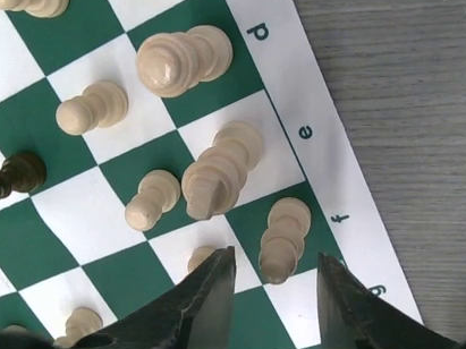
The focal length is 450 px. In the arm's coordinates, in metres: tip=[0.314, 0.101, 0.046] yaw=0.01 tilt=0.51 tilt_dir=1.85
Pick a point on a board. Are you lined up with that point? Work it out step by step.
Board: pixel (51, 250)
Where the gripper would land: (273, 263)
Error right in the picture: about -0.105 m
Error up in the picture: about -0.018 m, after correcting for the viewing angle (in raw pixels, the point is above the landing spot)
Picture right, in the arm's axes = (cos(yaw), sin(yaw)) = (cos(0.01), sin(0.01)) = (1.000, 0.010)
Picture up, in the arm's axes = (-sin(yaw), cos(yaw)) = (-0.010, 1.000)
Move = error right * picture right + error up * picture up = -0.105 * (1.000, 0.010) + (-0.018) * (-0.010, 1.000) = (-0.105, -0.019) m
Target = tip + move = (0.314, 0.101) + (-0.105, -0.019) = (0.209, 0.082) m
Length of the move = sqrt((-0.105)^2 + (-0.019)^2) = 0.107 m
Lined up (within 0.02 m)? 0.107 >= 0.02, so no
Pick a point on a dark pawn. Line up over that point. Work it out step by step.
Dark pawn: pixel (22, 173)
Where the gripper would land: (273, 263)
Error right in the picture: about -0.100 m
Error up in the picture: about 0.022 m
Picture right, in the arm's axes = (cos(yaw), sin(yaw)) = (cos(0.01), sin(0.01)) = (1.000, 0.010)
Picture up, in the arm's axes = (-sin(yaw), cos(yaw)) = (-0.010, 1.000)
Move = error right * picture right + error up * picture up = -0.100 * (1.000, 0.010) + 0.022 * (-0.010, 1.000) = (-0.100, 0.021) m
Target = tip + move = (0.314, 0.101) + (-0.100, 0.021) = (0.214, 0.122) m
Length of the move = sqrt((-0.100)^2 + 0.021^2) = 0.102 m
Lined up already (within 0.02 m)? 0.102 >= 0.02, so no
